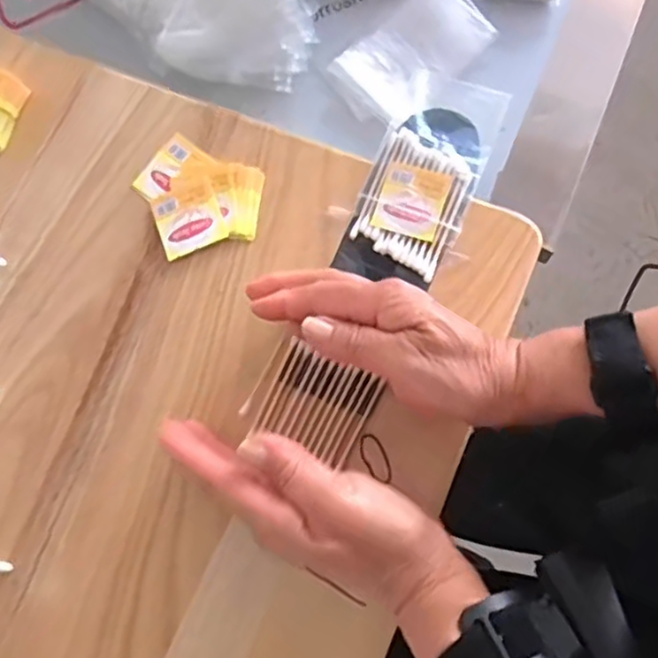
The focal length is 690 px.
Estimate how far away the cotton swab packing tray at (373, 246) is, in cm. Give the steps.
Endpoints: (459, 114), (291, 439)
Actual span ≈ 21.8 cm
Span in the image = √((459 - 291)² + (439 - 114)²) = 366 px
Depth = focal length · actual span / span in the image = 690 · 21.8 / 366 = 41.1 cm
